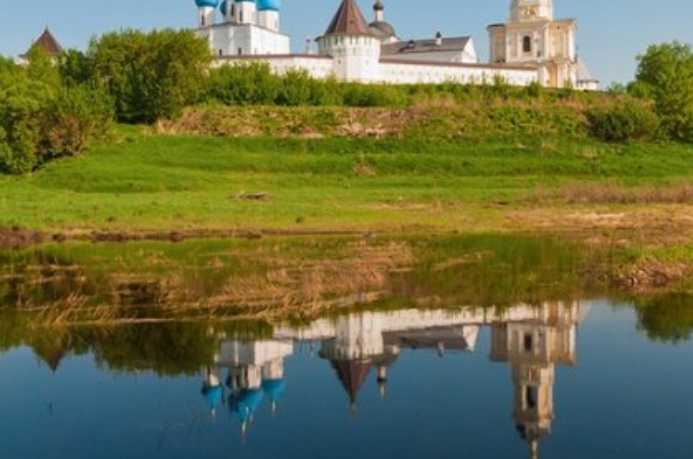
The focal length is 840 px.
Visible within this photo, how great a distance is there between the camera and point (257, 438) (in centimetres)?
1008

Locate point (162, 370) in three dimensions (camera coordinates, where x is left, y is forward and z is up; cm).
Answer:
(271, 1258, -209)

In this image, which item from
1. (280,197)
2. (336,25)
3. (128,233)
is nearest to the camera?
(128,233)

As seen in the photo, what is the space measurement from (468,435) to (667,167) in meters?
37.5

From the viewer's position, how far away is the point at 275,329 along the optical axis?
48.0ft

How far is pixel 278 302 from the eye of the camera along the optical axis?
16.3 m

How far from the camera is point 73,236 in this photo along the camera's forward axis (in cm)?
2770

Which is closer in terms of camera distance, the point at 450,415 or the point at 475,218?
the point at 450,415

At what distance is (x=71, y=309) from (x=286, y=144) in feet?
109

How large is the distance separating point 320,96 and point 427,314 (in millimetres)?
45560

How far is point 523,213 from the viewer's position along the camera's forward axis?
31.3 meters

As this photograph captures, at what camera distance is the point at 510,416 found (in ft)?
34.8

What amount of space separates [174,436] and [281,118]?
4546 cm

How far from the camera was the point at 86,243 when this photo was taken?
2625 cm

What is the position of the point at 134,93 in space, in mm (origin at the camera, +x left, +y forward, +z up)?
(13705, 54401, 8840)

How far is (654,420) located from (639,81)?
69548 millimetres

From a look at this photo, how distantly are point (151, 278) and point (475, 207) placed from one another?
1680 centimetres

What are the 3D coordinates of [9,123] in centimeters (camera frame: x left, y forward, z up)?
(1754, 4379, 555)

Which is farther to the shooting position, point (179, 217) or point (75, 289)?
point (179, 217)

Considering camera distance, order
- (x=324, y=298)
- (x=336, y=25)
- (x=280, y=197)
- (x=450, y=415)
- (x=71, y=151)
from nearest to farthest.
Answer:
1. (x=450, y=415)
2. (x=324, y=298)
3. (x=280, y=197)
4. (x=71, y=151)
5. (x=336, y=25)

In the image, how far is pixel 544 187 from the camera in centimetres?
3829

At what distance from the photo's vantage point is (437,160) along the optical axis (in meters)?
44.3

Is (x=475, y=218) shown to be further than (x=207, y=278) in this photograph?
Yes
